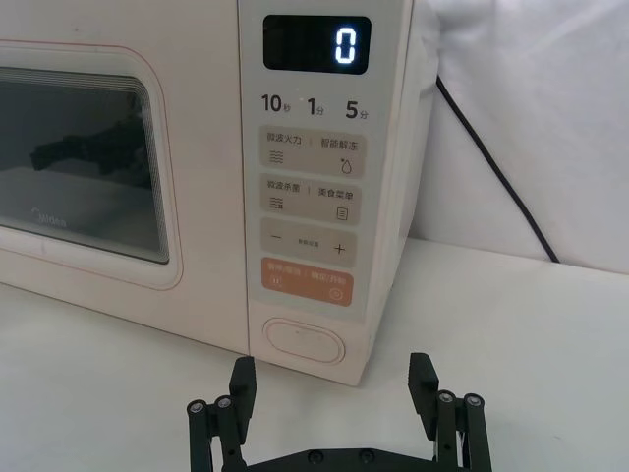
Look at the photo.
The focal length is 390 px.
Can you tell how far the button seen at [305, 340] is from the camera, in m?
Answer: About 0.257 m from the camera.
